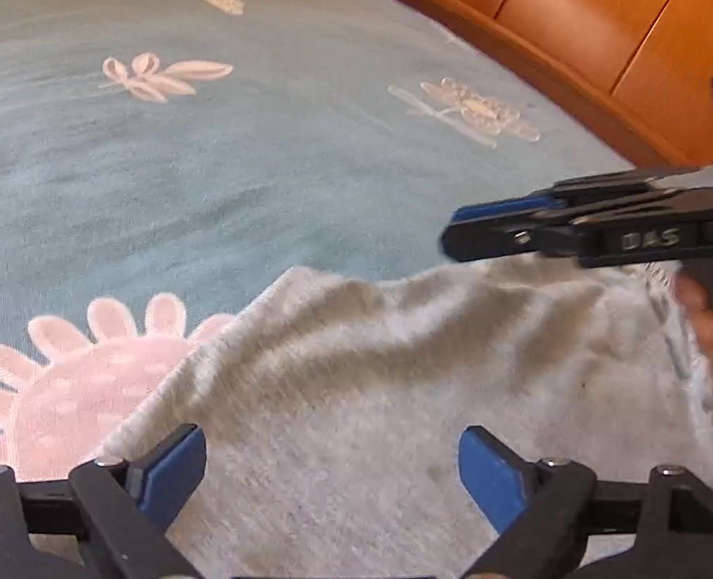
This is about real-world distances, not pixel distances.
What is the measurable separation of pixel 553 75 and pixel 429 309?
2.450 feet

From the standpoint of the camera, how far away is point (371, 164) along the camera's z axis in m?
0.38

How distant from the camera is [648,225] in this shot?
0.17 metres

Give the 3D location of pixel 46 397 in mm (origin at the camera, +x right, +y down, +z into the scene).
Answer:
(-112, 39, 166)

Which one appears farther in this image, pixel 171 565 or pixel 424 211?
pixel 424 211

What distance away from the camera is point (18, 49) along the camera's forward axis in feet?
1.07

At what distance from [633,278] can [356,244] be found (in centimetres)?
22.8

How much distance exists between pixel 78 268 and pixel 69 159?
89mm

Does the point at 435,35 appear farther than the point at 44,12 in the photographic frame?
Yes

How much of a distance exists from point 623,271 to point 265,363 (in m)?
0.30

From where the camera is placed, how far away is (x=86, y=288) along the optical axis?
210 mm

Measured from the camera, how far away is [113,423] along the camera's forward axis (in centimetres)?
17.1

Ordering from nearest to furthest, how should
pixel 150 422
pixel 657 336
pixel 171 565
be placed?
pixel 171 565, pixel 150 422, pixel 657 336

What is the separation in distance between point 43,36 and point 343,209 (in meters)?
0.31

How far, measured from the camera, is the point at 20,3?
0.39 meters

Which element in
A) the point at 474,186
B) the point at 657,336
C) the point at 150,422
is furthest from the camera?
the point at 474,186

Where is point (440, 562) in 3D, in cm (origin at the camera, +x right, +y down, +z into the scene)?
(3.2, 9.9, 17.3)

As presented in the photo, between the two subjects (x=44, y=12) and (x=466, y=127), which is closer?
(x=44, y=12)

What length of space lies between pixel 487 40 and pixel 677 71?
349 mm

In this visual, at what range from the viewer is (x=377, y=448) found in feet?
0.65

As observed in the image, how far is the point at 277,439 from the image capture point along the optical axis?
0.18m

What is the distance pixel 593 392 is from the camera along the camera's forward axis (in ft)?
0.93

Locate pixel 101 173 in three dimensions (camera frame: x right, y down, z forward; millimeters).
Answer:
(-141, -66, 265)
